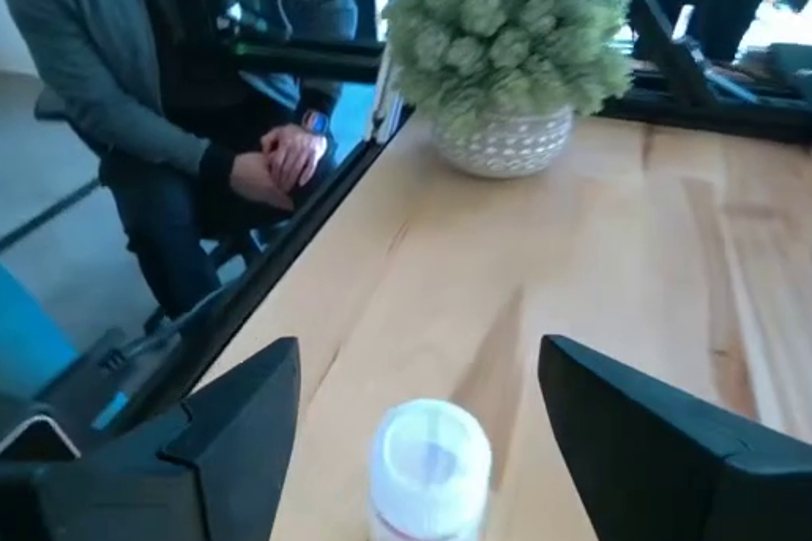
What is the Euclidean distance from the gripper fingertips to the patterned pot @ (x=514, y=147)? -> About 24.0 cm from the patterned pot.
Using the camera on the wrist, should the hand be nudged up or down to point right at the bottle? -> Down, in its own frame.
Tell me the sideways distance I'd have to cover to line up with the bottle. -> Estimate: 0.2 cm to the right.
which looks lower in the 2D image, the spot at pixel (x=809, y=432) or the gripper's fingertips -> In the 2D image, the spot at pixel (x=809, y=432) appears lower than the gripper's fingertips.
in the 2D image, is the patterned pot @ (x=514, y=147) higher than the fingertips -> Yes.
